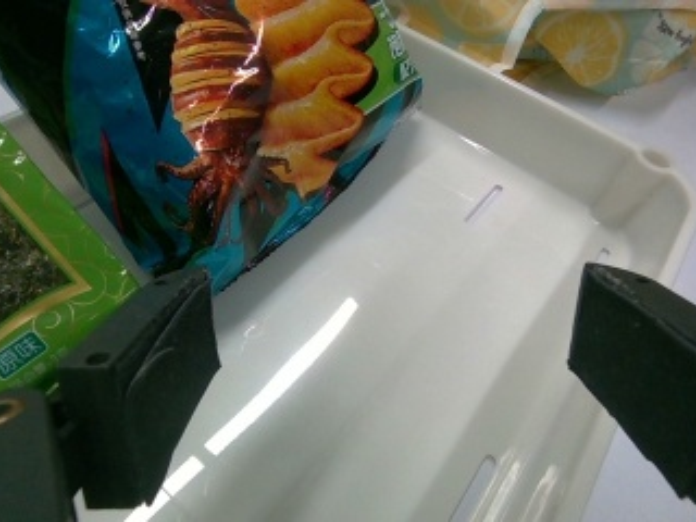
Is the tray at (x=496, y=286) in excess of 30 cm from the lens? No
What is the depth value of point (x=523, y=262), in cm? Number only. 19.8
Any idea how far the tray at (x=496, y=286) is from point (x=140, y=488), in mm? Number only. 153
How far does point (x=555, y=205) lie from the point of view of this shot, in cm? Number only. 22.1
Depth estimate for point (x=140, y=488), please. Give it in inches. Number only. 2.7
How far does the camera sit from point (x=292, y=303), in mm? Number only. 172
